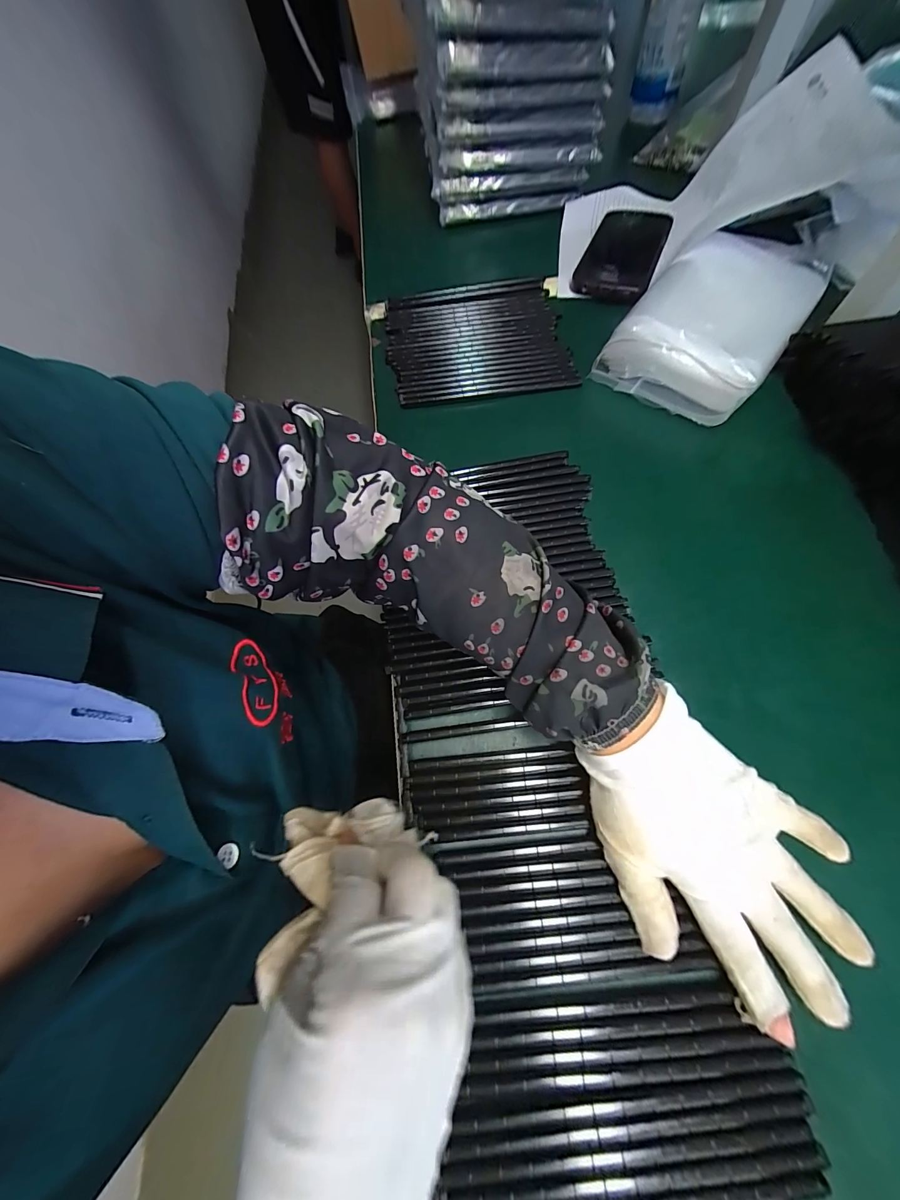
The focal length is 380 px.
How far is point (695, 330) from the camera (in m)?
0.35
